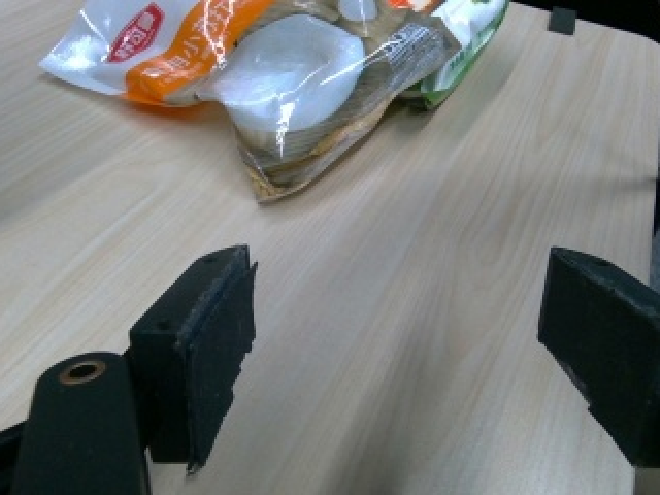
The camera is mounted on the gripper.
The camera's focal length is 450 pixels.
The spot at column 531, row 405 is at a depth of 15.9 cm.
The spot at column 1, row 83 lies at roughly 28.0 cm from the camera.
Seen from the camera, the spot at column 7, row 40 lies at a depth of 31.3 cm.
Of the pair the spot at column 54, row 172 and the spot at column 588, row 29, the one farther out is the spot at column 588, row 29.
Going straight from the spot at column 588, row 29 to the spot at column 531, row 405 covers 33.9 cm.
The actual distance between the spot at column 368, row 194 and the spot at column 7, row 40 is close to 27.5 cm.
